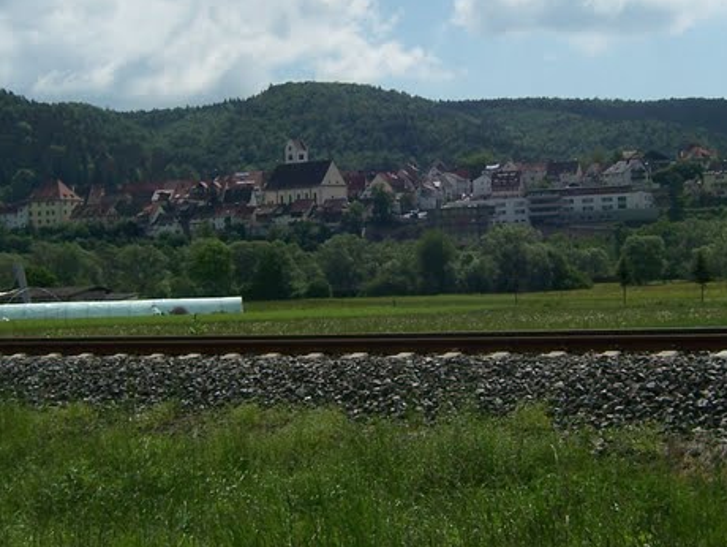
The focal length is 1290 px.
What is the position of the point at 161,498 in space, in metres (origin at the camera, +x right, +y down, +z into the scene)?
(-1.89, 2.10, 12.54)

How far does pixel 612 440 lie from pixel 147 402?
829cm

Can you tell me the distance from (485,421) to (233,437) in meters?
3.01

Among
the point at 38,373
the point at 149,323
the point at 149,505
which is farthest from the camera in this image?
the point at 149,323

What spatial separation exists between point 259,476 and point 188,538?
311cm

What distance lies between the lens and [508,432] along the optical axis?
13.3 metres

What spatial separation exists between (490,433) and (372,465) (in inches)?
47.7

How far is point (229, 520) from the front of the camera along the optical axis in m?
9.68

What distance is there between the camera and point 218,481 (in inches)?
509

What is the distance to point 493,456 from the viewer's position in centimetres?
1241

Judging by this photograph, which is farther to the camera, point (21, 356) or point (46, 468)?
point (21, 356)

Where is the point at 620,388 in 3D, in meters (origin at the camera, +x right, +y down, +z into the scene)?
(3.10, 1.37, 15.69)

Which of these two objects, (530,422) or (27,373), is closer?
(530,422)

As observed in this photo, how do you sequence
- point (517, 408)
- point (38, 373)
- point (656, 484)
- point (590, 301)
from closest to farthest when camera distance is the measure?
point (656, 484) < point (517, 408) < point (38, 373) < point (590, 301)

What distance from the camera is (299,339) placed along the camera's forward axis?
24.2 m

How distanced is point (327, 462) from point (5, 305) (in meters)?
64.5

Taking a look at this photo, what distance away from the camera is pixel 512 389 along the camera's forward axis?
1638 cm

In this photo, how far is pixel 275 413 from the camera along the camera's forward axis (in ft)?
55.4

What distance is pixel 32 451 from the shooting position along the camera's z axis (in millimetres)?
15922

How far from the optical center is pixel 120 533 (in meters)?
10.7

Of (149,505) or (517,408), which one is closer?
(149,505)

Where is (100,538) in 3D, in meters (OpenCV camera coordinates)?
(-2.01, 2.01, 10.27)

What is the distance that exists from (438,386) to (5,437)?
5.55 meters
